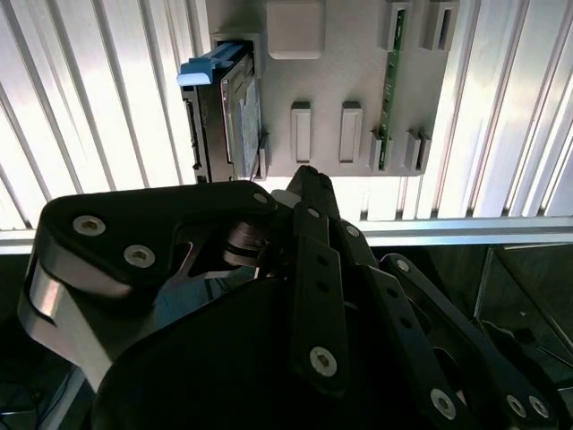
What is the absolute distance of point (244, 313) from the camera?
3.13 inches

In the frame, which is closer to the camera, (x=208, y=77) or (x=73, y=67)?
(x=208, y=77)

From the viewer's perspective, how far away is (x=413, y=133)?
13.31 inches

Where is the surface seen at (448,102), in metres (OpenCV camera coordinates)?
(0.154, -0.104, 0.332)

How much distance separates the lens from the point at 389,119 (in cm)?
31.3

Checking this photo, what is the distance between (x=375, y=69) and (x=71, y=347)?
306mm

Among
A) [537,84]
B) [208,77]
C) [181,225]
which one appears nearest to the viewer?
[181,225]

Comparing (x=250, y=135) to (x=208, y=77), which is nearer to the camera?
(x=208, y=77)

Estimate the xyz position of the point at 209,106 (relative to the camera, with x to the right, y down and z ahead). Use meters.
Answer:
(-0.040, -0.057, 0.188)

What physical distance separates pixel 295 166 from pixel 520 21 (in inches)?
9.03

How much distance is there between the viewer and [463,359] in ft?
0.30

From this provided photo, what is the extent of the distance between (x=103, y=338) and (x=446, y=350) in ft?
0.28

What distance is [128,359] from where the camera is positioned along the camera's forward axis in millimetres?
60

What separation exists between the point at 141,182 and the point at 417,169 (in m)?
0.29

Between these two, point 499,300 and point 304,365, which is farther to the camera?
point 499,300

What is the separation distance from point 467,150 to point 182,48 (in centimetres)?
29.2

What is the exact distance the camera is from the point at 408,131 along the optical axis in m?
0.34

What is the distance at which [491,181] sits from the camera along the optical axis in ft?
1.23

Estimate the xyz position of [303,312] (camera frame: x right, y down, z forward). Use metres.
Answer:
(0.004, 0.021, 0.075)

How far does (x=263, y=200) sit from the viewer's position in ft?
0.37

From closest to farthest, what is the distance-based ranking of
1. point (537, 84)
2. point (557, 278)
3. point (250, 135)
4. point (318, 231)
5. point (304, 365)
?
point (304, 365) < point (318, 231) < point (250, 135) < point (537, 84) < point (557, 278)

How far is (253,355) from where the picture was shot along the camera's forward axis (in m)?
0.07
